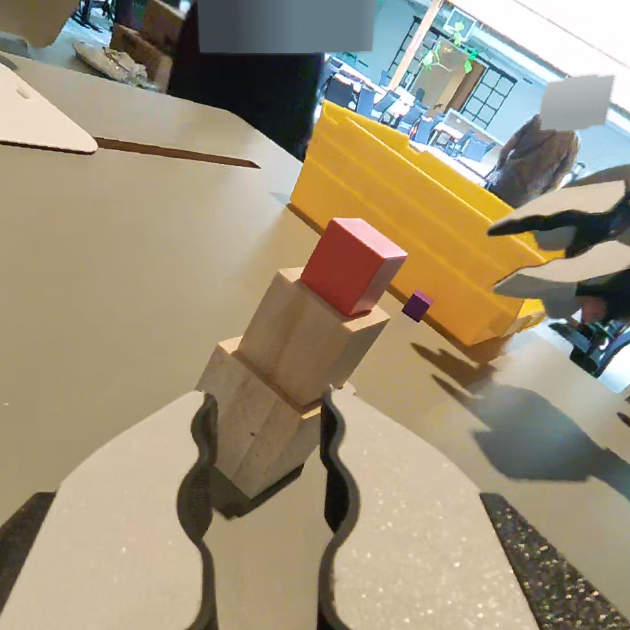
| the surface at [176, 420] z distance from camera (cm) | 11.1 |
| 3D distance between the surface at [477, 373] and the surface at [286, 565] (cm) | 35.2 |
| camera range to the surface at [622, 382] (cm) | 435.1 |
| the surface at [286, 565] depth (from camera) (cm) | 20.8 |
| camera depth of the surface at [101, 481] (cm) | 9.0 |
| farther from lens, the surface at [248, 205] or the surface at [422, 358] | surface at [248, 205] |
